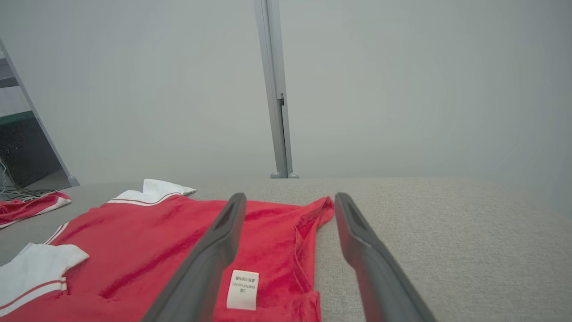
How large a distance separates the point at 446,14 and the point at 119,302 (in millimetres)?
801

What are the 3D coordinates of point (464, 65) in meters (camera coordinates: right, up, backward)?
(0.454, 0.288, -0.540)

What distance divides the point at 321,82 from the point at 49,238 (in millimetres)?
666

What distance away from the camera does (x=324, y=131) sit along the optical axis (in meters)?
0.686

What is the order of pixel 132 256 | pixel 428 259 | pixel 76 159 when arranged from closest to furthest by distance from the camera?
pixel 428 259 < pixel 132 256 < pixel 76 159

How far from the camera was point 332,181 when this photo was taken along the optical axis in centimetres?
42.6

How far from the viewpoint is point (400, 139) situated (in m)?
0.654

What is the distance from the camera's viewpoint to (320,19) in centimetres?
55.5

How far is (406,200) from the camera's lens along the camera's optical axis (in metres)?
0.345

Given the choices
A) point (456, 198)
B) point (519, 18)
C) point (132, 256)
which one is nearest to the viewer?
point (132, 256)

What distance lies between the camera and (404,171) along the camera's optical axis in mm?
695

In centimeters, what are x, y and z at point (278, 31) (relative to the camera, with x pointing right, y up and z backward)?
(-1.9, 39.9, -58.7)

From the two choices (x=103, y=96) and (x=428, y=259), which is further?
(x=103, y=96)

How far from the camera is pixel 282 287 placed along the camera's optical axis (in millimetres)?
215

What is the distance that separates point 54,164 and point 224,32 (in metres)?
2.275

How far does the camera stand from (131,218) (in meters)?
0.347

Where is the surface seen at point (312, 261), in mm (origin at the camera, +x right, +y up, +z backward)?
(28, -84, -225)

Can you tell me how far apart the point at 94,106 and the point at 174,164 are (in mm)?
357

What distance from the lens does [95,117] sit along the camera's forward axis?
0.822 metres

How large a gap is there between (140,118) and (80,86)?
245 mm

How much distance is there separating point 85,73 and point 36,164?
67.51 inches

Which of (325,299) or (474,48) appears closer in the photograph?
(325,299)

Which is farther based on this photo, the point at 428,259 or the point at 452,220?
the point at 452,220
